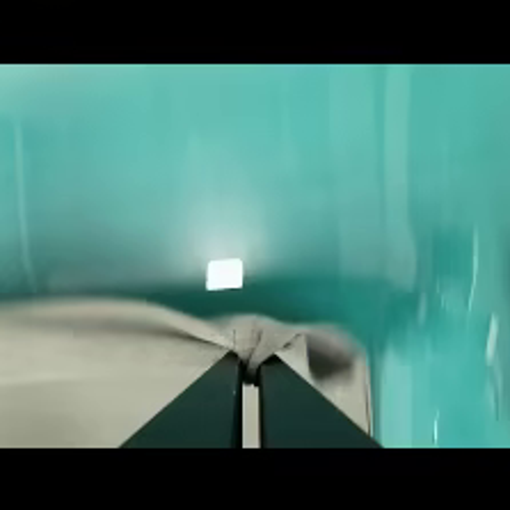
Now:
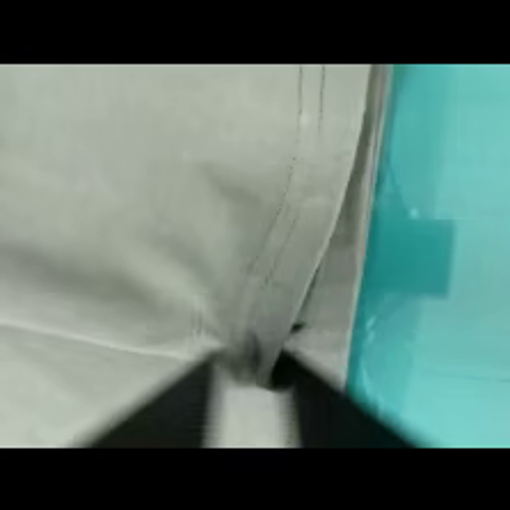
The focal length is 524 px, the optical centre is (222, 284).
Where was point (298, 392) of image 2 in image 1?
on the gripper
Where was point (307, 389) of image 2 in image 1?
on the gripper
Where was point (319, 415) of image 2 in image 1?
on the gripper
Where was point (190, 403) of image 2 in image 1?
on the gripper
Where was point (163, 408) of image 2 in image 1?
on the gripper
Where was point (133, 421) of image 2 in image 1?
on the gripper
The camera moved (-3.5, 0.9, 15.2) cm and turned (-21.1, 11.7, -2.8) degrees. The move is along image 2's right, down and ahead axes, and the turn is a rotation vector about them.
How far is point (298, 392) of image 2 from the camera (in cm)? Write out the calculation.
Match in image 1: it moves with the camera, so can't triangulate
Depth ≈ 13.5 cm
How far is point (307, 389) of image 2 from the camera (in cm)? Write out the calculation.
Match in image 1: it moves with the camera, so can't triangulate
Depth ≈ 13.3 cm
